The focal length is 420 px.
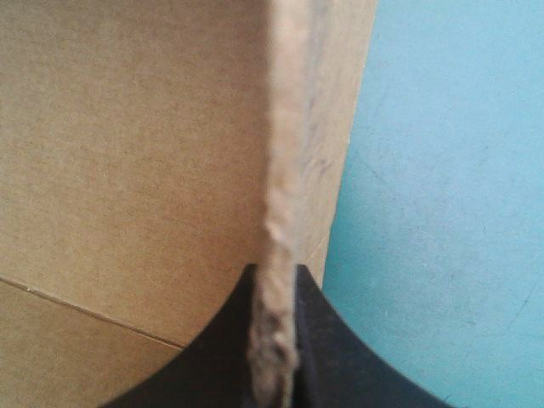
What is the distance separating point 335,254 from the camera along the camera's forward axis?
1.022ft

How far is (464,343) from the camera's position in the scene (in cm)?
29.5

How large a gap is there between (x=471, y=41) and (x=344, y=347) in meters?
0.30

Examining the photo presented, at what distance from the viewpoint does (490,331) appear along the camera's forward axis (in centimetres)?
29.3

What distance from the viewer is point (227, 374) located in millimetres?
68

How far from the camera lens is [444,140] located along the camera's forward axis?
1.006 feet

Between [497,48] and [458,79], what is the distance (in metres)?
0.04

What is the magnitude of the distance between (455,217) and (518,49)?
129 mm

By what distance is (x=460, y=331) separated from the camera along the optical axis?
296 millimetres

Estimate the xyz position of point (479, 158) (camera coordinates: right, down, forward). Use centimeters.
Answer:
(14.9, -1.8, 30.2)

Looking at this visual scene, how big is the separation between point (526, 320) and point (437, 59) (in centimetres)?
19.4

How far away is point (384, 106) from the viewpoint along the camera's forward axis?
0.32 meters

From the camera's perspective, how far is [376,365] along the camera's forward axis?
0.07m

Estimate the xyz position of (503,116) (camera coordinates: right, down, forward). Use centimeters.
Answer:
(16.6, -4.8, 30.2)

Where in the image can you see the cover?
(170, 161)
